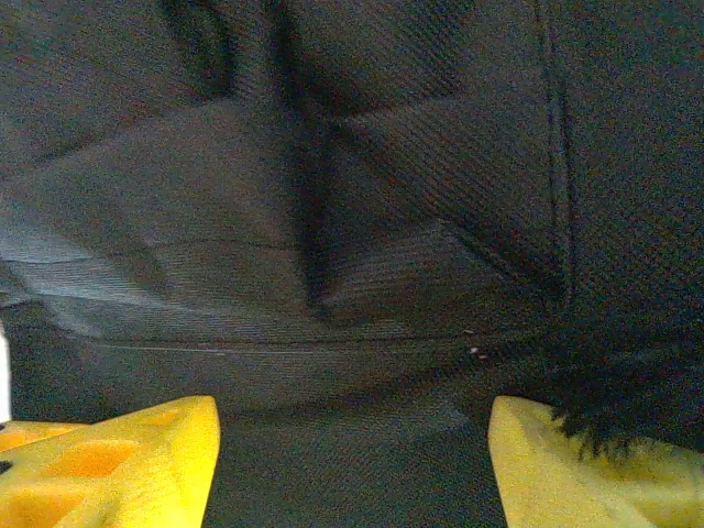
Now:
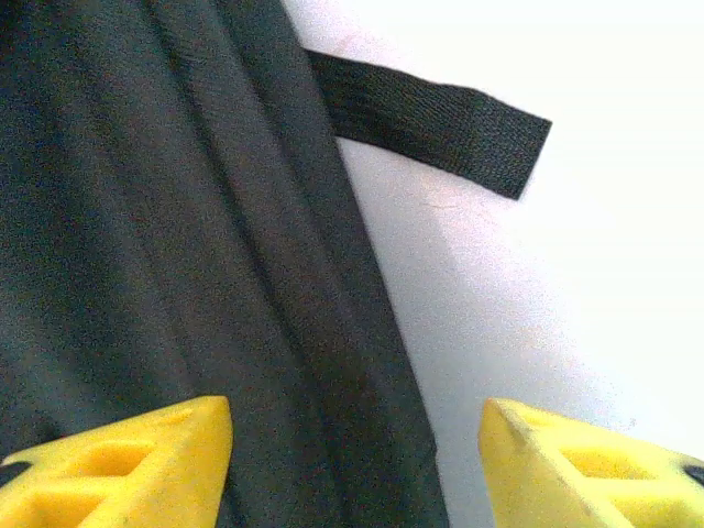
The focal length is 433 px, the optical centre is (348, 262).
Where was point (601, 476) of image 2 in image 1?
on the gripper
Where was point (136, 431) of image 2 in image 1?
on the gripper
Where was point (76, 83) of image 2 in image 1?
out of view
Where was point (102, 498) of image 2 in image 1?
on the gripper
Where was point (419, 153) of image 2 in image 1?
out of view
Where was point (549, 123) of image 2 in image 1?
out of view
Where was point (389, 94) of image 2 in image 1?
out of view
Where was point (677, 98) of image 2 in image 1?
out of view
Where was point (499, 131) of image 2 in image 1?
out of view
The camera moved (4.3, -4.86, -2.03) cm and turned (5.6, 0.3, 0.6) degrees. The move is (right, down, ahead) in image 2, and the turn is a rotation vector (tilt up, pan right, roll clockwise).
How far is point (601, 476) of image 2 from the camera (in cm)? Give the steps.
In image 1: it moves with the camera, so can't triangulate
Estimated depth: about 7.2 cm
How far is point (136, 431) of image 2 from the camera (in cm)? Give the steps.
In image 1: it moves with the camera, so can't triangulate
Estimated depth: about 7.4 cm
